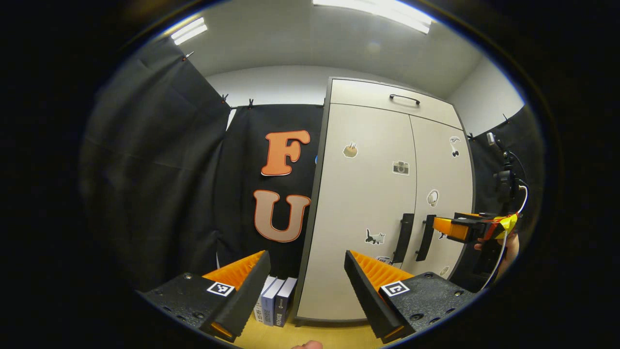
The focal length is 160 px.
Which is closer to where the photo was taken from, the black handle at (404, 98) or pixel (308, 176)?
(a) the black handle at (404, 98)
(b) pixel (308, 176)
a

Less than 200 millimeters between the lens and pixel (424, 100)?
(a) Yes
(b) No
b

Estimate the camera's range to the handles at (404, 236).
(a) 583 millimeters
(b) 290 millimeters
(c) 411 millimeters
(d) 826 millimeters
b

